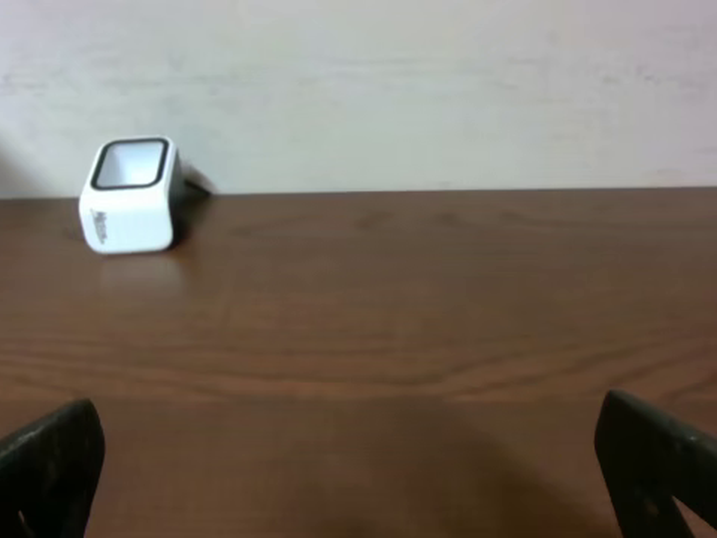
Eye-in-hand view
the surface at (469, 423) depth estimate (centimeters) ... 29.7
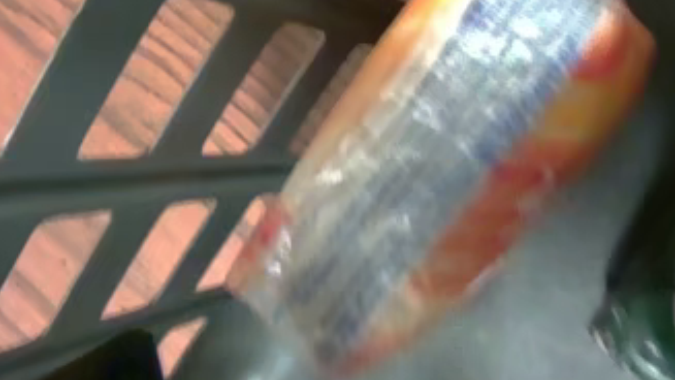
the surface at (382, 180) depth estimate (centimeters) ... 9.9
